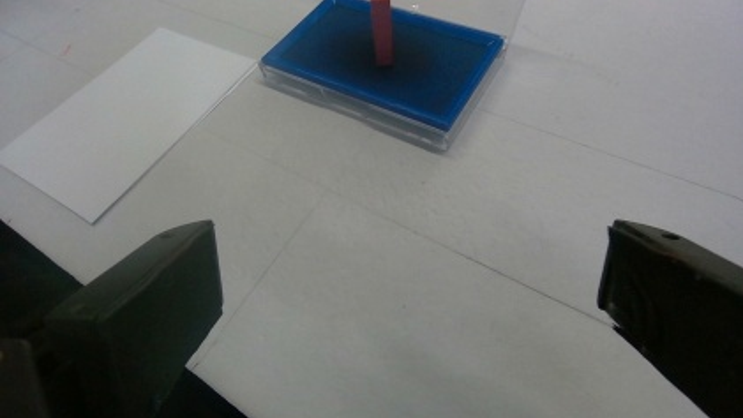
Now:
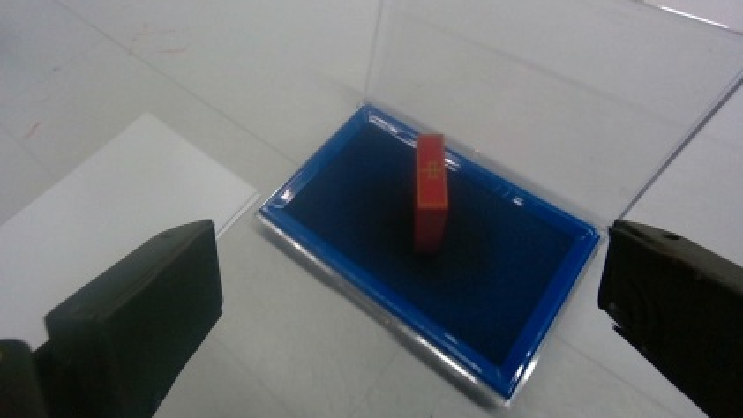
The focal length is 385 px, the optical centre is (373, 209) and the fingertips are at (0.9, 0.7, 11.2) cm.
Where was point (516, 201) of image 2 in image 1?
[444, 32]
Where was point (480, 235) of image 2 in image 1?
[421, 52]
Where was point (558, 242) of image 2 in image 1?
[474, 49]
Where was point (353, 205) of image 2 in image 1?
[330, 48]
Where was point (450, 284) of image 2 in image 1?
[404, 80]
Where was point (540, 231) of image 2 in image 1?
[462, 45]
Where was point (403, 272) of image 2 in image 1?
[370, 78]
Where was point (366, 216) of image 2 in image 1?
[340, 53]
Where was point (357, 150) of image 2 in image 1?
[329, 20]
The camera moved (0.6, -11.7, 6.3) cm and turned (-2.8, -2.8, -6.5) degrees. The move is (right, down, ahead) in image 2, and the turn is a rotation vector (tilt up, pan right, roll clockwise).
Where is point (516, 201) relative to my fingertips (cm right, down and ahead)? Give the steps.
In image 1: (444, 32)
Lens distortion: small
Without the rotation = (444, 32) rotated by (2.8, 2.8, 6.5) degrees = (487, 17)
Parallax in y = 17 - 201 = -184 px
Pixels from centre = 17 - 209 = -192 px
Depth = (focal length * move down - pixels from centre * move ahead) / parallax = (385 * (-11.7) - (-192) * 6.3) / (-184) = (-4504.5 - (-1209.6)) / (-184) = -3294.9 / (-184) = 17.9 cm
Right of the camera = (x - centre x) * depth / focal length = (516 - 373) * 17.9 / 385 = 6.6 cm
Down from the camera = (y - centre y) * depth / focal length = (201 - 209) * 17.9 / 385 = -0.4 cm
From the fingertips = (right, down, depth) - fingertips = (6.6, -0.4, 17.9) - (0.9, 0.7, 11.2) = (5.7, -1.1, 6.7) cm
Would closing now pinch that exact spot? no
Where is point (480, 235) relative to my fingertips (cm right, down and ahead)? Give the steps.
In image 1: (421, 52)
Lens distortion: small
Without the rotation = (421, 52) rotated by (2.8, 2.8, 6.5) degrees = (461, 36)
Parallax in y = 36 - 235 = -199 px
Pixels from centre = 36 - 209 = -173 px
Depth = (focal length * move down - pixels from centre * move ahead) / parallax = (385 * (-11.7) - (-173) * 6.3) / (-199) = (-4504.5 - (-1089.9)) / (-199) = -3414.6 / (-199) = 17.2 cm
Right of the camera = (x - centre x) * depth / focal length = (480 - 373) * 17.2 / 385 = 4.8 cm
Down from the camera = (y - centre y) * depth / focal length = (235 - 209) * 17.2 / 385 = 1.2 cm
From the fingertips = (right, down, depth) - fingertips = (4.8, 1.2, 17.2) - (0.9, 0.7, 11.2) = (3.9, 0.5, 6.0) cm
Would closing now pinch that exact spot? no
